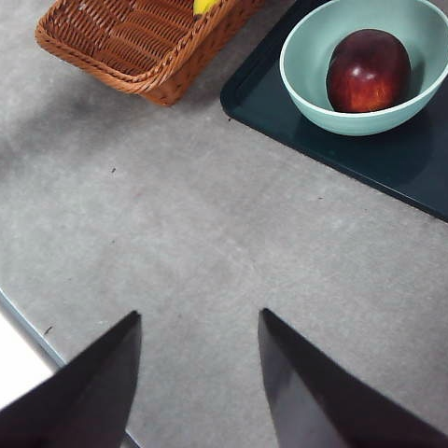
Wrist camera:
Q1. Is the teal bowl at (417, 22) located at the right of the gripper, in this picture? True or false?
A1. true

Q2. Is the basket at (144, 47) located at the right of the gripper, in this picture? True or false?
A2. false

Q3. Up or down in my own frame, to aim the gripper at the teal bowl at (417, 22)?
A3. up

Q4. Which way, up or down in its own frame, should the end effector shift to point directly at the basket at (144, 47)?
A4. up

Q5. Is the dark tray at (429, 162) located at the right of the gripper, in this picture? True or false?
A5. true

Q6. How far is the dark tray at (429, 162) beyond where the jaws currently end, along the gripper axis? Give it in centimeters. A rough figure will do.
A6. 21 centimeters

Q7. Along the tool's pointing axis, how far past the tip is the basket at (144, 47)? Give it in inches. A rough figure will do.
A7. 16 inches

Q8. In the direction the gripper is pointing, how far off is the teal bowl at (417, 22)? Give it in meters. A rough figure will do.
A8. 0.24 meters

